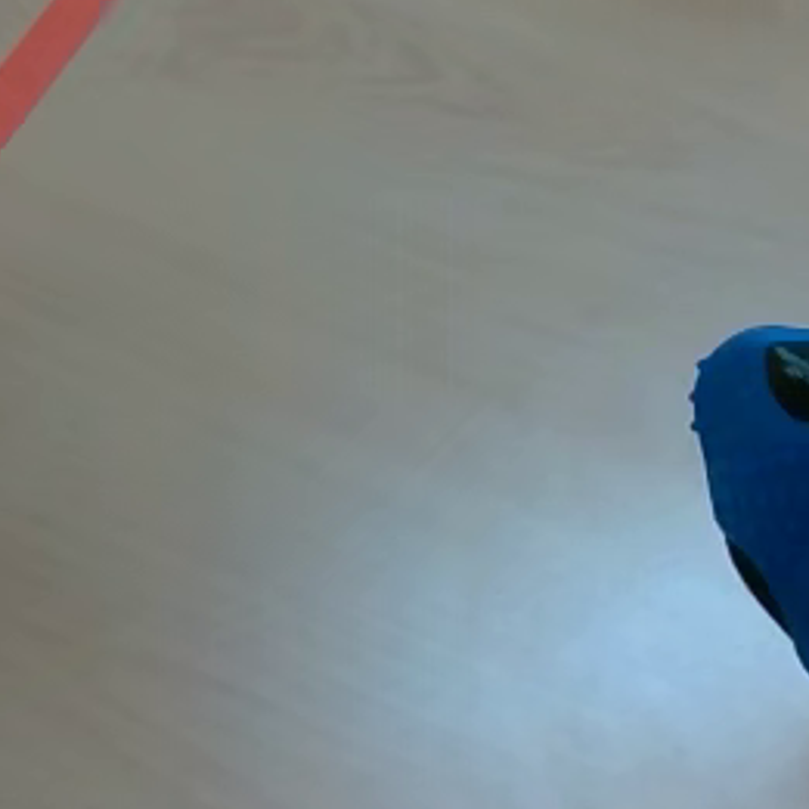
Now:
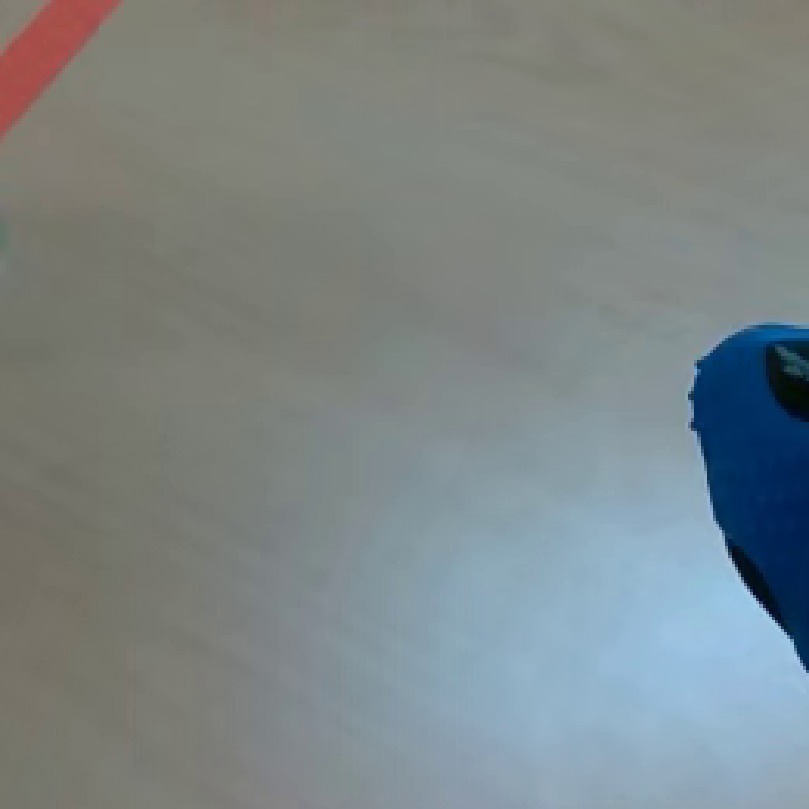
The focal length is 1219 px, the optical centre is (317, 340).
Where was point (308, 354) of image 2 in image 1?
[268, 385]
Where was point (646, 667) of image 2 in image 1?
[604, 655]
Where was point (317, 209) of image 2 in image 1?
[266, 249]
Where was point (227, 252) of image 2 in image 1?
[184, 294]
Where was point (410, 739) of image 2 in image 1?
[391, 737]
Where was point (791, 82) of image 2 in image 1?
[696, 107]
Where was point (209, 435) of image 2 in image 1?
[180, 467]
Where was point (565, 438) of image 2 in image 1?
[513, 448]
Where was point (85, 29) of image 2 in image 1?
[32, 91]
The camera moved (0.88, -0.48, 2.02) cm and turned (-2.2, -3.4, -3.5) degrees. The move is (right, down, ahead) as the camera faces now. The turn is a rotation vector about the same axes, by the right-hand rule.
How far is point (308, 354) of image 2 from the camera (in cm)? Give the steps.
Match in image 1: (268, 385)
Lens distortion: small
With the camera's turn undone = (268, 385) rotated by (2.2, 3.4, 3.5) degrees = (339, 337)
Shift in x = 339 - 308 = 31 px
Pixels from centre = 339 - 317 = 22 px
Depth = (focal length · move right - pixels from centre · move ahead) / shift = (1219 · 0.88 - 22 · 2.02) / 31 = (1072.72 - 44.44) / 31 = 1028.28 / 31 = 33.2 cm
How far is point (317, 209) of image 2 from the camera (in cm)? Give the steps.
Match in image 1: (266, 249)
Lens distortion: small
With the camera's turn undone = (266, 249) rotated by (2.2, 3.4, 3.5) degrees = (345, 201)
Shift in x = 345 - 317 = 28 px
Pixels from centre = 345 - 317 = 28 px
Depth = (focal length · move right - pixels from centre · move ahead) / shift = (1219 · 0.88 - 28 · 2.02) / 28 = (1072.72 - 56.56) / 28 = 1016.16 / 28 = 36.3 cm
